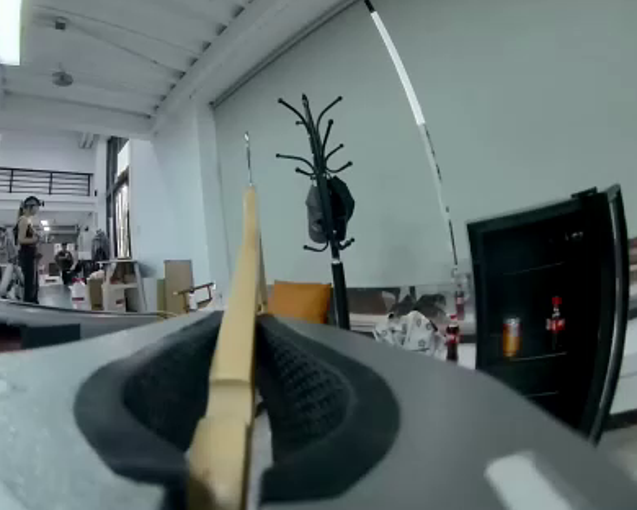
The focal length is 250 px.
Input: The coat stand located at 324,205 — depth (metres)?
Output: Its depth is about 1.05 metres.
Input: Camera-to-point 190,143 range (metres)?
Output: Around 1.99 metres.
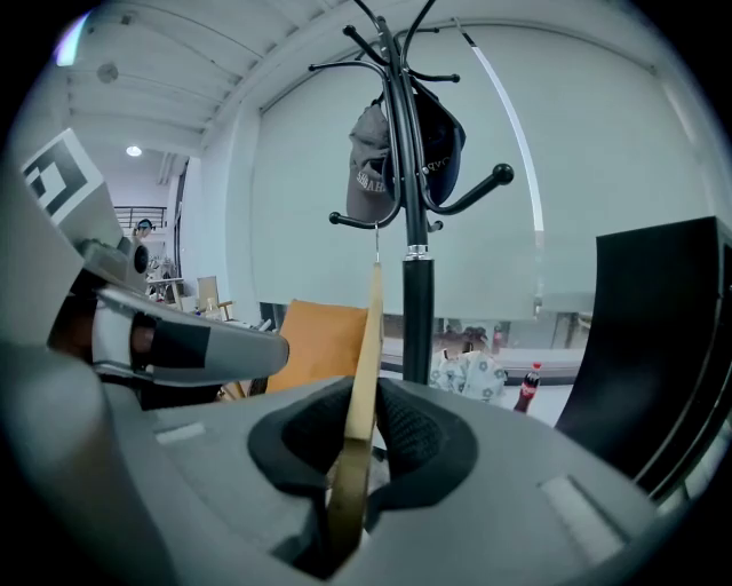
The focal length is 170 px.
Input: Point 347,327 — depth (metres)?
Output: Its depth is about 0.58 metres.
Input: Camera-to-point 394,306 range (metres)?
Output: Around 0.74 metres.
